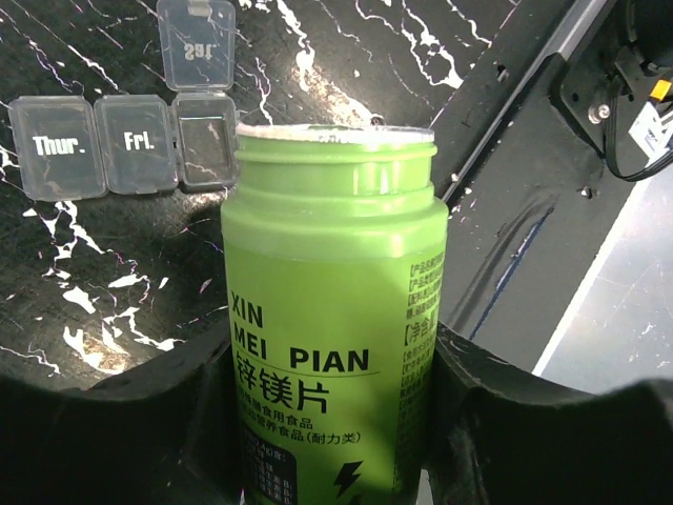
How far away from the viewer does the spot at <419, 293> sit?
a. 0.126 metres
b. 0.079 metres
b. 0.079 metres
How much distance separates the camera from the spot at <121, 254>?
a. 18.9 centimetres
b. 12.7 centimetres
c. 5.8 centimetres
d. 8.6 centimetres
a. 18.9 centimetres
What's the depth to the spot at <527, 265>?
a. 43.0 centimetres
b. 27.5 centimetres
b. 27.5 centimetres
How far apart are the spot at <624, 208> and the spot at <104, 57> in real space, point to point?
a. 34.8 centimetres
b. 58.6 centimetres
a. 34.8 centimetres
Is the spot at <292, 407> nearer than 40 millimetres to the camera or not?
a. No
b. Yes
a. No
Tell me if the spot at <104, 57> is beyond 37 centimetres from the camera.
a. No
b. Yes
a. No
